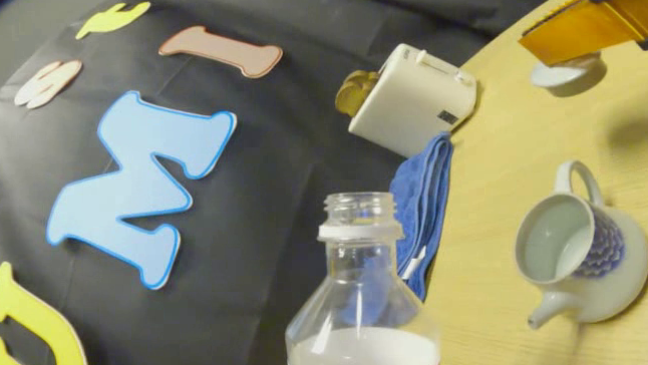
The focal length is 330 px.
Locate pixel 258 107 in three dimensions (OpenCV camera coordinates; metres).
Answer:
(-0.140, -0.185, 0.660)

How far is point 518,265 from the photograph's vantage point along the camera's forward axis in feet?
0.536

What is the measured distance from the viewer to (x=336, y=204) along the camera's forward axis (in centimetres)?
10.9

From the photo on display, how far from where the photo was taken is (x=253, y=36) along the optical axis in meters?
0.752

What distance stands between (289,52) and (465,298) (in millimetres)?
725

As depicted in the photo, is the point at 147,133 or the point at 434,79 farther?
the point at 147,133

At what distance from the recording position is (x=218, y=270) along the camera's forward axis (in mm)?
519

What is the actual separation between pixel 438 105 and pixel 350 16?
36.7cm

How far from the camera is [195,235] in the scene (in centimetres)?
53.8

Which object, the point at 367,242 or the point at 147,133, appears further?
the point at 147,133

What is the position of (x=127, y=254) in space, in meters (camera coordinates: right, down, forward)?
(-0.364, 0.123, 0.497)

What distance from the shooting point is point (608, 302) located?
0.118 metres

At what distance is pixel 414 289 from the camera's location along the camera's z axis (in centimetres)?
38.7

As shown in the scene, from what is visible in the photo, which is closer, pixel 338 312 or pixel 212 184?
pixel 338 312

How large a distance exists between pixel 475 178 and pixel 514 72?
228mm

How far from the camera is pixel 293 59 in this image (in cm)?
73.9

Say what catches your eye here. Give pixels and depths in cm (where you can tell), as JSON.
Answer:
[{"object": "toaster", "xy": [411, 96], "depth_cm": 50.5}, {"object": "clear water bottle", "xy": [364, 331]}, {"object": "lid", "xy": [561, 74]}]

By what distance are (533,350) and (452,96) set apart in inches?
17.44
